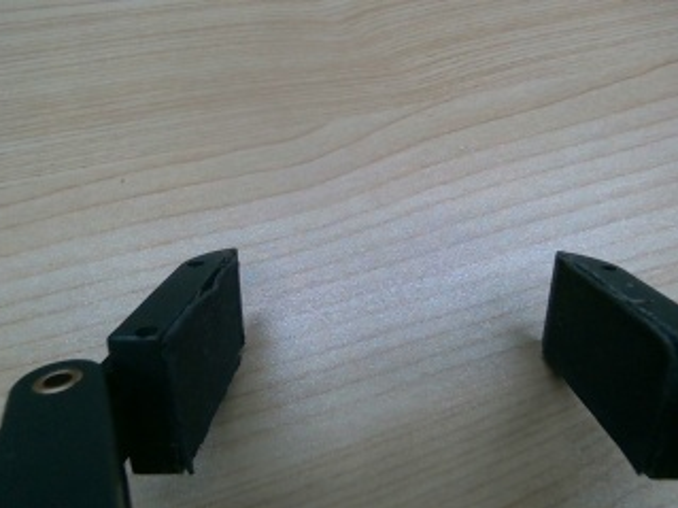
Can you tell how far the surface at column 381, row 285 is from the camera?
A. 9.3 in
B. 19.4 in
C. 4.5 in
C.
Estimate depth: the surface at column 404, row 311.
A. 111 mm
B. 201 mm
A.
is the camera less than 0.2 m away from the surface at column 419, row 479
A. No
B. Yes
B.
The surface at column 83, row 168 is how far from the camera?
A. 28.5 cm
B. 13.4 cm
B.
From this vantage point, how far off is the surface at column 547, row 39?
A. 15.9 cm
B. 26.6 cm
A.
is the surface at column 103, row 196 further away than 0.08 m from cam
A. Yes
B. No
A.
